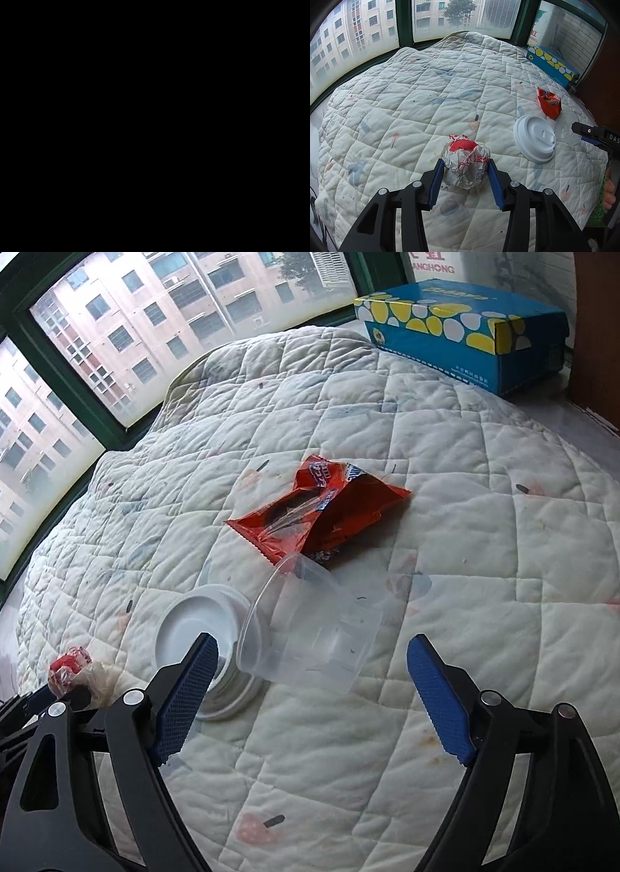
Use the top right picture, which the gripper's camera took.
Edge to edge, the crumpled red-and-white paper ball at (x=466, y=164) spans five centimetres.
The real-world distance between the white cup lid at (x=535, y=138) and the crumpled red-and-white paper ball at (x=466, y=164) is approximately thirteen centimetres.
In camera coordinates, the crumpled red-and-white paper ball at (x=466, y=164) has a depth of ten centimetres.
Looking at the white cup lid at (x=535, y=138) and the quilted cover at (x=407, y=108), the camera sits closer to the white cup lid.
